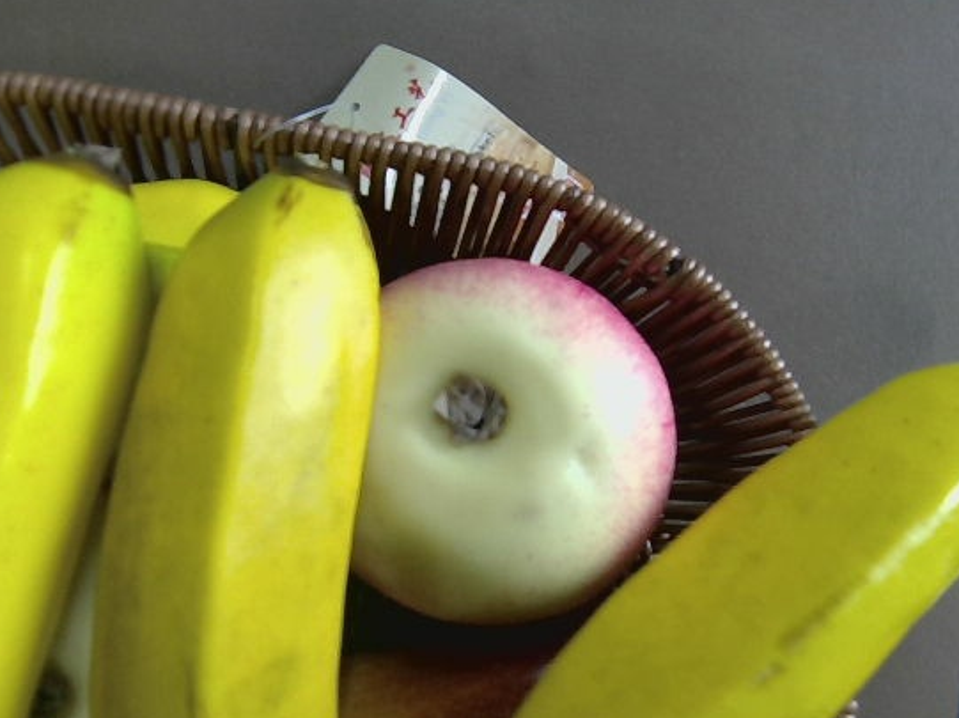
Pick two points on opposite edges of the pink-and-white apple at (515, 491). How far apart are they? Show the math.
Physical size: about 7.1 cm
Opposite edges: (500, 622), (541, 267)
Apparent size = sqrt((541 - 500)^2 + (622 - 267)^2) = 357 px
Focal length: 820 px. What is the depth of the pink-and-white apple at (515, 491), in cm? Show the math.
Depth = focal length * physical size / apparent size = 820 * 7.1 / 357 = 16.3 cm
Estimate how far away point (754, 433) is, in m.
0.201
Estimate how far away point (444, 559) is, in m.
0.154
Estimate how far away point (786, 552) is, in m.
0.118
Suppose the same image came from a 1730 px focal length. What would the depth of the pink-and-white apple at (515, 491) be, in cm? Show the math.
Depth = focal length * physical size / apparent size = 1730 * 7.1 / 357 = 34.4 cm
